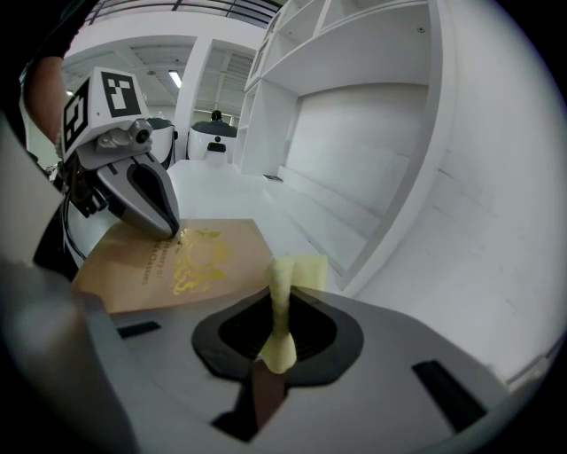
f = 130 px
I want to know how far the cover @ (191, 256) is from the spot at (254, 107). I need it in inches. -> 28.6 inches
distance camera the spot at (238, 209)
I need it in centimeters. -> 33.4 centimeters
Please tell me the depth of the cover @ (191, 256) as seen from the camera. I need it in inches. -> 4.9 inches
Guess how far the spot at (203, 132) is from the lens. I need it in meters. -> 0.939 meters
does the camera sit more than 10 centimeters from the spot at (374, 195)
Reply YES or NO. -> YES
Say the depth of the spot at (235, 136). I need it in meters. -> 1.098 meters
